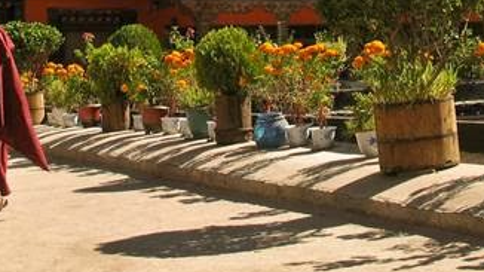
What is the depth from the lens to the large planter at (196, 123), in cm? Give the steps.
Opposite edges: (198, 107), (198, 139)
Real span parallel to the image plane ≈ 34.4 cm
Apparent span = 139 − 107 = 32 px
Focal length ≈ 1180 px
Depth = focal length × real span ÷ apparent span = 1180 × 34.4 ÷ 32 = 1268.5 cm
